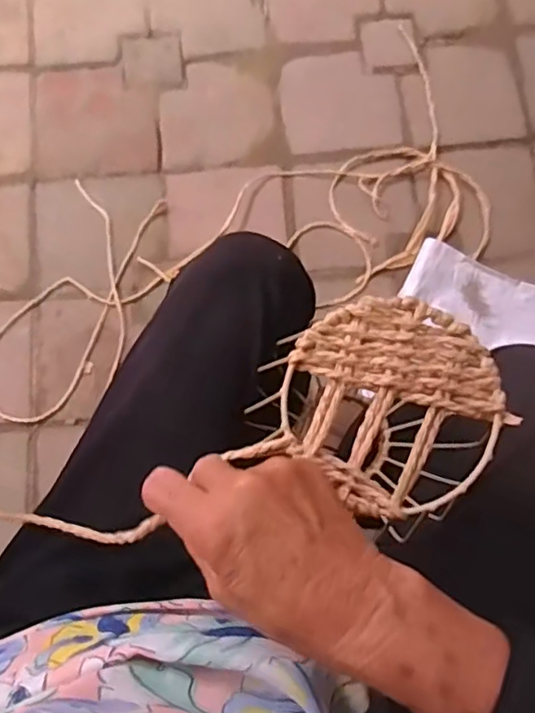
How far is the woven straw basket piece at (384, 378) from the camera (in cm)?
33.9
